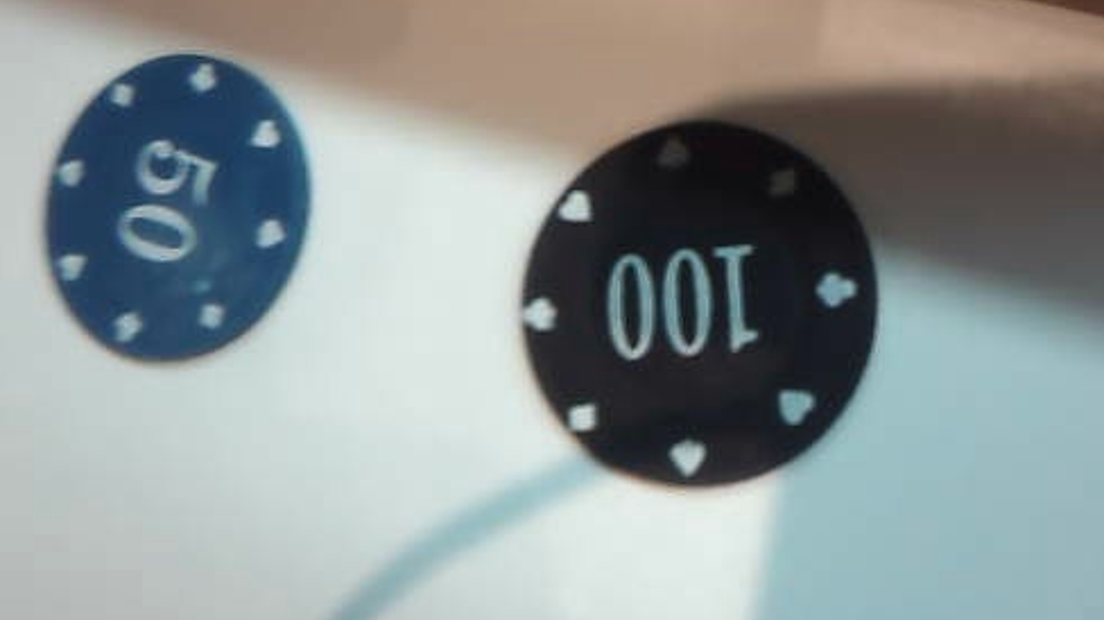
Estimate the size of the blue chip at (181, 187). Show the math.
True span ≈ 3.9 cm
Edge pixels: (147, 360), (207, 58)
Span in pixels = sqrt((207 - 147)^2 + (360 - 58)^2) = 308 px
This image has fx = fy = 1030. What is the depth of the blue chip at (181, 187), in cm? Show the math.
Depth = focal length * true span / span in pixels = 1030 * 3.9 / 308 = 13.0 cm
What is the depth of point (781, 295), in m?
0.107
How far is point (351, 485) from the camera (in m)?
0.121
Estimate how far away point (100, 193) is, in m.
0.134
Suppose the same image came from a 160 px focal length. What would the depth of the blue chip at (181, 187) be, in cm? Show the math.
Depth = focal length * true span / span in pixels = 160 * 3.9 / 308 = 2.0 cm
